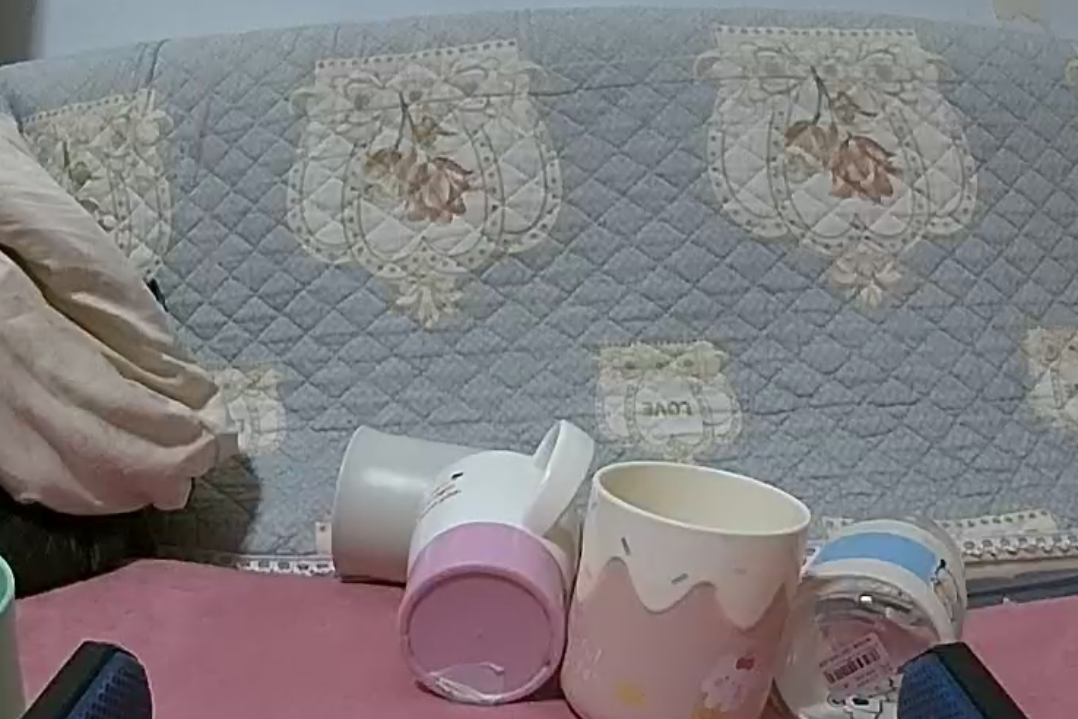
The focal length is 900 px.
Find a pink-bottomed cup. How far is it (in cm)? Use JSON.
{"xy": [685, 579], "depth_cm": 29.4}
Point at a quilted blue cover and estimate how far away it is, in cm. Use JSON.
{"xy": [1042, 295], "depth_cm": 54.6}
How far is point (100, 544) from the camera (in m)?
0.436
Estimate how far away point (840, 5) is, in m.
0.644
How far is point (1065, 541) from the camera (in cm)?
47.7
